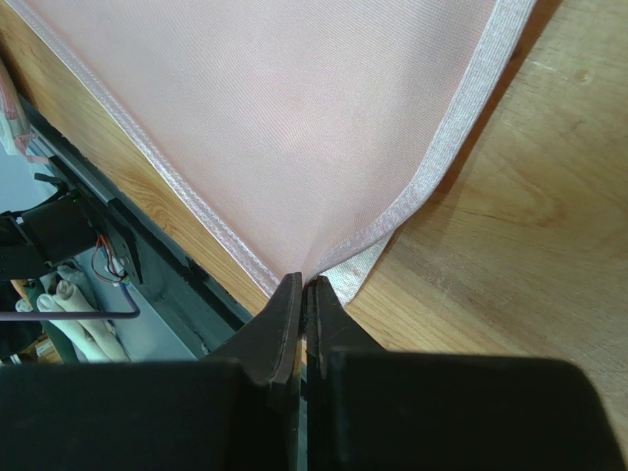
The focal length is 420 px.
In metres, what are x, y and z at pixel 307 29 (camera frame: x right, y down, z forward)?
(-0.002, -0.065, 0.131)

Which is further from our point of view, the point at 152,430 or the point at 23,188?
the point at 23,188

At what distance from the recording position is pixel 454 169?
4.65 inches

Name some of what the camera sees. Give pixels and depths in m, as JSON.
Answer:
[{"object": "napkin", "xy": [284, 108], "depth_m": 0.156}, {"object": "table", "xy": [579, 245], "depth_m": 0.103}]

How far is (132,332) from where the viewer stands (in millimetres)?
675

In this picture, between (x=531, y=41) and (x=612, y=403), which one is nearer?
(x=531, y=41)

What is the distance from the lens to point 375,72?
12.1cm

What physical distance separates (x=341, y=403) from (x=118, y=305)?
0.696 metres

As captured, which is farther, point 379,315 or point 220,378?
point 379,315

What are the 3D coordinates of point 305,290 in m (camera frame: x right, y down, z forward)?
(-0.003, 0.017, 0.129)

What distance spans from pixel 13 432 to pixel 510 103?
4.21 inches

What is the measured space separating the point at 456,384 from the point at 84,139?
42.3 centimetres

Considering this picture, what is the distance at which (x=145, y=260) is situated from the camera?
40.1cm

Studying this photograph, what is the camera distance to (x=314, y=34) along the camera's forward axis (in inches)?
5.12

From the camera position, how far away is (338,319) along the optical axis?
3.97 inches

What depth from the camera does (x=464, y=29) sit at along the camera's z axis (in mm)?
98

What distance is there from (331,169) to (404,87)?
0.145 feet

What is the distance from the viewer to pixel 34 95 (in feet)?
1.449
